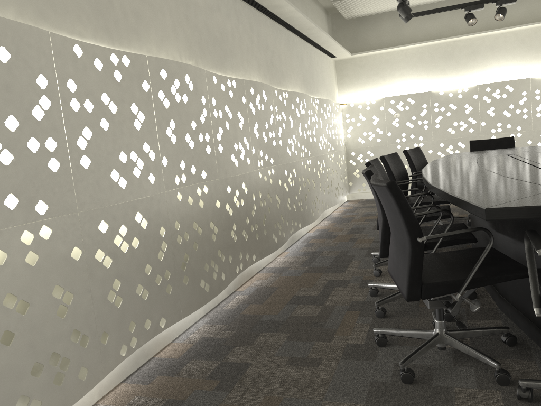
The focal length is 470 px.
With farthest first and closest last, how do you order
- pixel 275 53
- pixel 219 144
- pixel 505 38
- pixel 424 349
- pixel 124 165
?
1. pixel 505 38
2. pixel 275 53
3. pixel 219 144
4. pixel 124 165
5. pixel 424 349

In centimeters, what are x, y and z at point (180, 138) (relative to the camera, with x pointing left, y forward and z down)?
(47, 246, -34)

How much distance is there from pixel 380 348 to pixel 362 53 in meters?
5.13

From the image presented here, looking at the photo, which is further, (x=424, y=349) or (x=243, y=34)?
(x=243, y=34)

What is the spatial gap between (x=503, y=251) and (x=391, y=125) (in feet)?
14.7

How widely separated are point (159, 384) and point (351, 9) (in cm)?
527

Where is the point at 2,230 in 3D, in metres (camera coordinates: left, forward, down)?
(0.84, 1.46, 0.08)

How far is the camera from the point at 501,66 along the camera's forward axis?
604 cm

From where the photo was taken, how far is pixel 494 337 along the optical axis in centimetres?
203

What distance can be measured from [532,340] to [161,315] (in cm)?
164

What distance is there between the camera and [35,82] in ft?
5.19

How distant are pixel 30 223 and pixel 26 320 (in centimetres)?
31

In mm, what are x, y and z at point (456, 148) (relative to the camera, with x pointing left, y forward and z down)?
(-2473, 6222, -719)

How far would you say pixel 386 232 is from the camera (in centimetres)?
232

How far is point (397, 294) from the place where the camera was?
96.6 inches

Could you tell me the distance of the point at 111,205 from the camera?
1889 millimetres

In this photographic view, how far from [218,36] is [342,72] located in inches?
155

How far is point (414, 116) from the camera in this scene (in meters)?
6.35

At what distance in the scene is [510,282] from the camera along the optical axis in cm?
216

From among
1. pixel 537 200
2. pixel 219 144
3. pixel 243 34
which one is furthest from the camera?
pixel 243 34

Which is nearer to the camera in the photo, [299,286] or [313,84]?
[299,286]

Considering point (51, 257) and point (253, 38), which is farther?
point (253, 38)

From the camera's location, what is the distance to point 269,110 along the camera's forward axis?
12.3ft
